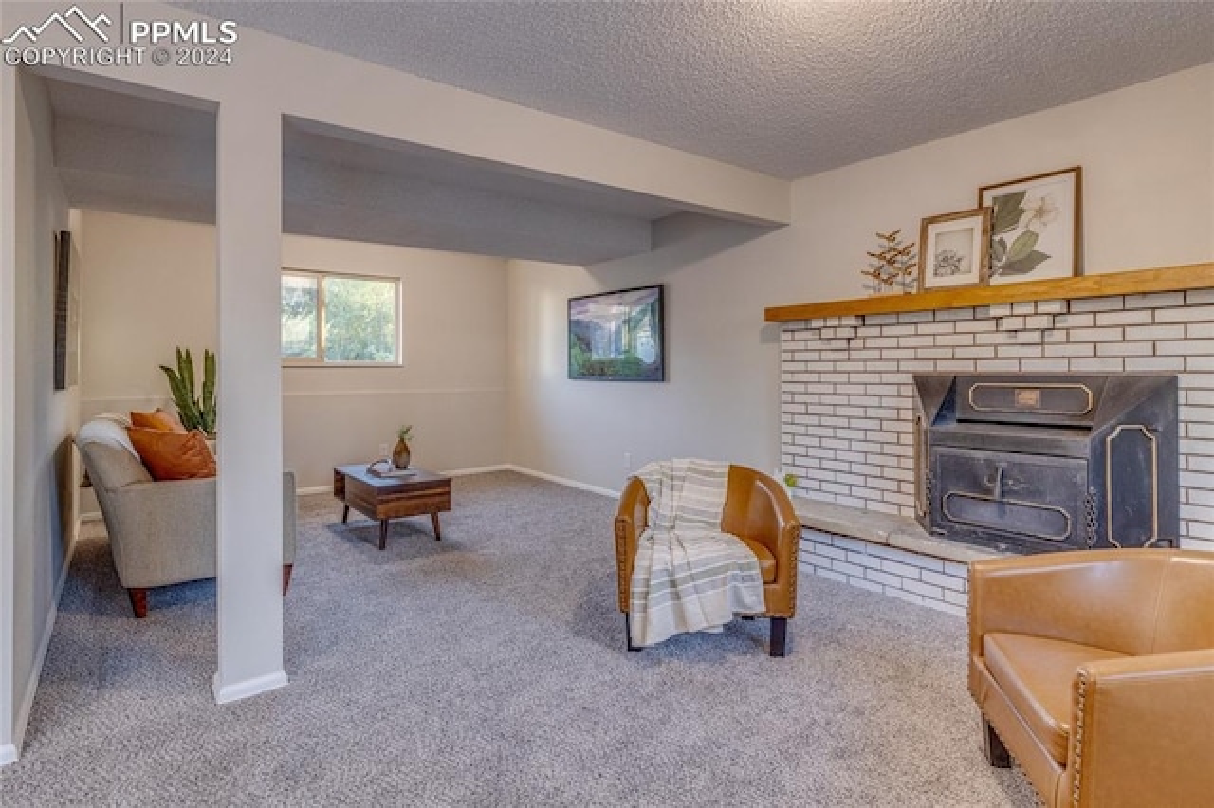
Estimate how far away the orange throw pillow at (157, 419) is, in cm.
413.5
